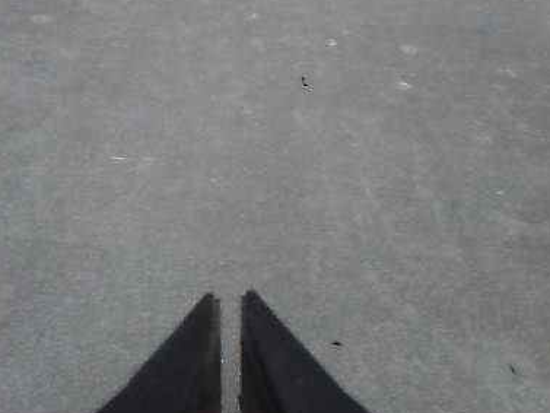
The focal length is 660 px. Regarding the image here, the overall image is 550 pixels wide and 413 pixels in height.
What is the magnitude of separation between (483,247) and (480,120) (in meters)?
0.144

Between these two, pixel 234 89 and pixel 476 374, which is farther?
pixel 234 89

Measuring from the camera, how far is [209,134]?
405mm

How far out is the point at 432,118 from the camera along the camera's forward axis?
0.459 m

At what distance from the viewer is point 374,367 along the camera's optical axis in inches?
10.89

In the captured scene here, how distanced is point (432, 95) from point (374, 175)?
129 millimetres

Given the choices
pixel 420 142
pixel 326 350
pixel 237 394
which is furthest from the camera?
pixel 420 142

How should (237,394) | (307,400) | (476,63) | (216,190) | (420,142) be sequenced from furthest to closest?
(476,63)
(420,142)
(216,190)
(237,394)
(307,400)

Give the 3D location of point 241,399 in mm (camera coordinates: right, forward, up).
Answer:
(-13, 252, -71)

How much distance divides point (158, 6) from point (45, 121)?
217mm

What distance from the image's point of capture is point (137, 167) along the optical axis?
14.44 inches

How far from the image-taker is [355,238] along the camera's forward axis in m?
0.342

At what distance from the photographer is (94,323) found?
0.273m

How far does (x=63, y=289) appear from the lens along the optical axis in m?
0.286

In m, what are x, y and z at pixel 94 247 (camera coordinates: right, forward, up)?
(-0.085, 0.309, -0.019)

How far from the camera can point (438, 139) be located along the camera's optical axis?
0.437 metres

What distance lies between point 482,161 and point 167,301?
0.230 meters

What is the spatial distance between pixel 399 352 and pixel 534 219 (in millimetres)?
140

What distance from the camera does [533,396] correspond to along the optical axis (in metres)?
0.278

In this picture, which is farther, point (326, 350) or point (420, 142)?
point (420, 142)

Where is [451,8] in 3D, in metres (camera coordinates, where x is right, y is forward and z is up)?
(0.173, 0.653, 0.196)

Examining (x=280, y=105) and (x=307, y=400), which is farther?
(x=280, y=105)
